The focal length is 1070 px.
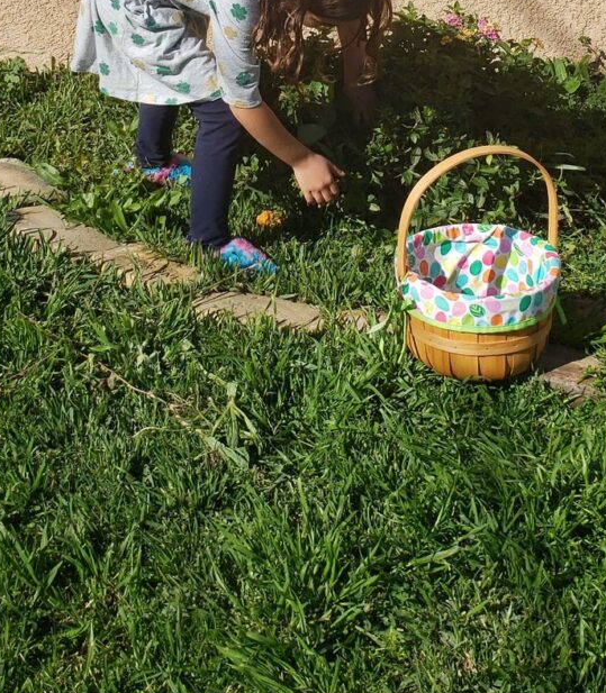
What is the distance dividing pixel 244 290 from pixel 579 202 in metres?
1.36

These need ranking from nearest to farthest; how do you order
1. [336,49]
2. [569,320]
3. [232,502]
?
[232,502], [569,320], [336,49]

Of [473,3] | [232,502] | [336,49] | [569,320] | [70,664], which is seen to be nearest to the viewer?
[70,664]

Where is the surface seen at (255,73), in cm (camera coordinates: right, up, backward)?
(-14, 80, -315)

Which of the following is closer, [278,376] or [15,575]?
[15,575]

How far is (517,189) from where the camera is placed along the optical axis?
3561 millimetres

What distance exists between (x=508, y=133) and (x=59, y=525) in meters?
2.29

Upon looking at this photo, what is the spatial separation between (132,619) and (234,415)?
0.66 m

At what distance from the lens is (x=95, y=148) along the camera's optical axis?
164 inches

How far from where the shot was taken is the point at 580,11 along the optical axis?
4.78 m

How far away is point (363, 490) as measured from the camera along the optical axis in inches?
99.8

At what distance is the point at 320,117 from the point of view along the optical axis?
12.1ft

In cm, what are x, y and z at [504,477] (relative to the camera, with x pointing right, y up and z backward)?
(47, -31, -252)

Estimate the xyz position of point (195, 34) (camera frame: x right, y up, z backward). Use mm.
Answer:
(-364, 1054, -3610)

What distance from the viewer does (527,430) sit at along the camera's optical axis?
2.70 meters

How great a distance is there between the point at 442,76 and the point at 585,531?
1.87 metres

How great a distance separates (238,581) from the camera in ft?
7.56

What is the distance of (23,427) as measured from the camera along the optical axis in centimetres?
267

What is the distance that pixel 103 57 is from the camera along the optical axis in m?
3.69

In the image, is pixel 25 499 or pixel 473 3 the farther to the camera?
pixel 473 3

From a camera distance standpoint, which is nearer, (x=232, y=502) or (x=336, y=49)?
(x=232, y=502)

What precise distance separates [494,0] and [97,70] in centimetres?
192

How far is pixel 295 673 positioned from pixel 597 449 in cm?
95
